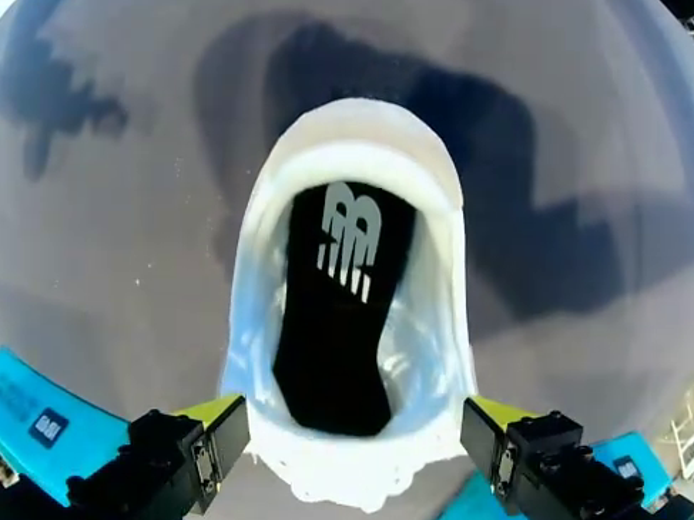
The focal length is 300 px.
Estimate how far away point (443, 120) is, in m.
0.157
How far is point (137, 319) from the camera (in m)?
0.204
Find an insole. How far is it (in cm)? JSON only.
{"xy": [351, 228], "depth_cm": 14.3}
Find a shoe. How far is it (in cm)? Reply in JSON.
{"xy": [369, 257], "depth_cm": 14.8}
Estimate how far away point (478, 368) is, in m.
0.226
